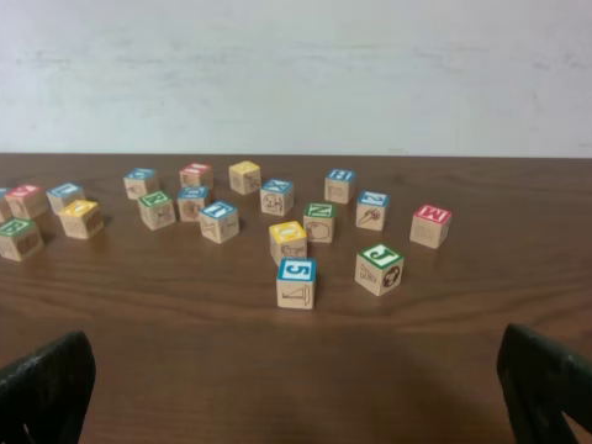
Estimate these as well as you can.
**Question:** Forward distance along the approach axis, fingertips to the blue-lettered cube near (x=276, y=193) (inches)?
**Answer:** about 13.9in

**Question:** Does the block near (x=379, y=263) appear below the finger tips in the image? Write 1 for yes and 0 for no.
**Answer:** 0

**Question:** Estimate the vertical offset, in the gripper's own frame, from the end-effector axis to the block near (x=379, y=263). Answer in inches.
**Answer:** 4.1in down

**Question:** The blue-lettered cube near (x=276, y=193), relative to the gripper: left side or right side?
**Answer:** left

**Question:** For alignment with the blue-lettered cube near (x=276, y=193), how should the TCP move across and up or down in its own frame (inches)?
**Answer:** 0.6in left / 3.5in down

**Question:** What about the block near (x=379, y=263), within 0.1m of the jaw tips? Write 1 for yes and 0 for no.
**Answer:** 0

